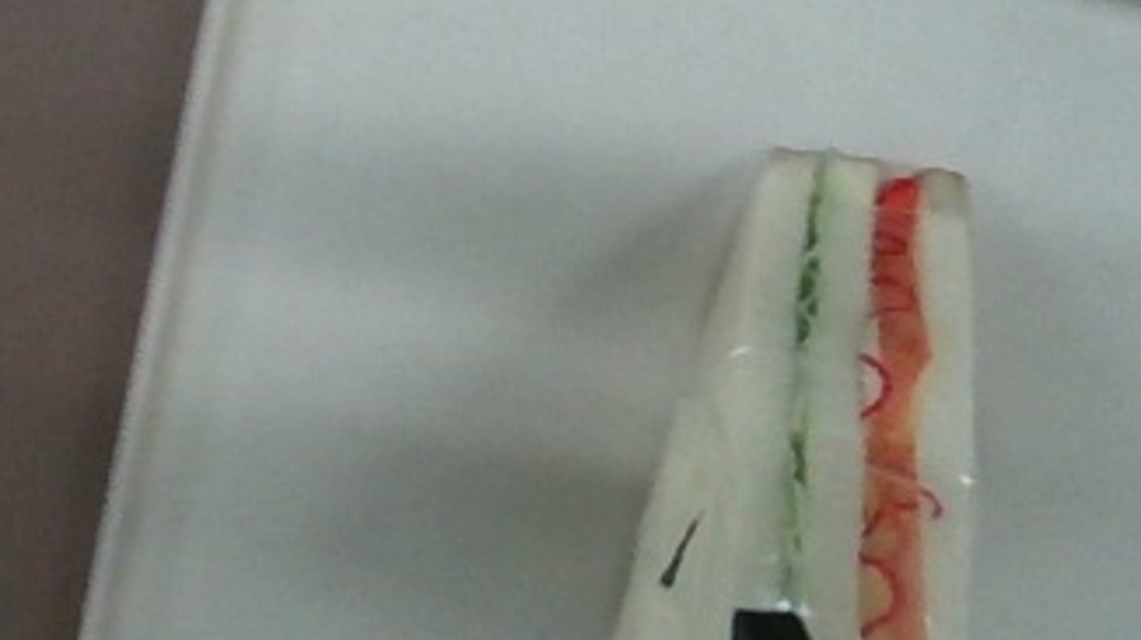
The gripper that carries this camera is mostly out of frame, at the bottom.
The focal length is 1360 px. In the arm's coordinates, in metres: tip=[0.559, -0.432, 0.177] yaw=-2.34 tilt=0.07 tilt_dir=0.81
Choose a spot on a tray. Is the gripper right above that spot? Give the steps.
Tray: pixel (432, 351)
Spot straight below the gripper: (435, 283)
Offset right in the image ≈ -0.001 m
Offset up in the image ≈ -0.018 m
Image right, in the arm's axes = (cos(yaw), sin(yaw)) = (cos(-2.34), sin(-2.34)) = (-0.696, -0.718)
Image up, in the arm's axes = (-sin(yaw), cos(yaw)) = (0.718, -0.696)
Move = offset right × image right + offset up × image up = -0.001 × (-0.696, -0.718) + (-0.018) × (0.718, -0.696) = (-0.012, 0.013) m
New position = tip + move = (0.559, -0.432) + (-0.012, 0.013) = (0.547, -0.419) m
Length of the move = √((-0.012)² + 0.013²) = 0.018 m
Lined up (within 0.02 m)? 0.018 < 0.02, so yes
